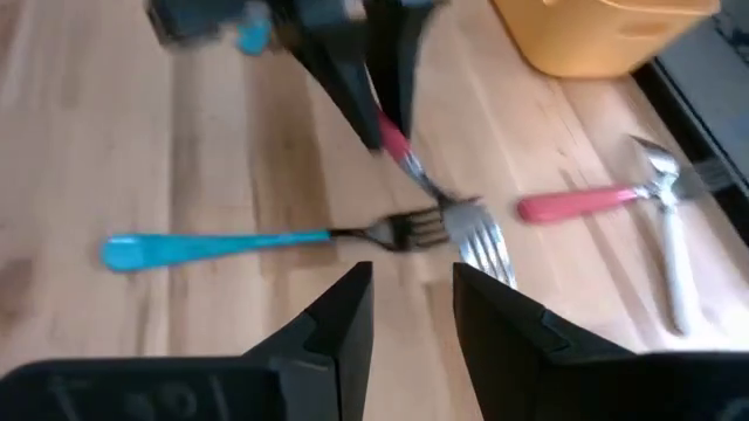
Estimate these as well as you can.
Give the lateral move that would center the gripper on the teal handle at pixel [134, 252]. Use cm. Looks like 13.5 cm left.
What's the approach distance from the fingertips to the orange bin at pixel [583, 39] (cm)? 23.0 cm along the approach axis.
How far ahead of the fingertips is the fork at pixel [410, 232], measured along the gripper's pointing direction (cm)? Looks like 11.5 cm.
How much further along its pointing direction must the tool tip go to reach the level of the teal handle at pixel [134, 252] (cm)? The teal handle at pixel [134, 252]: 7.3 cm.
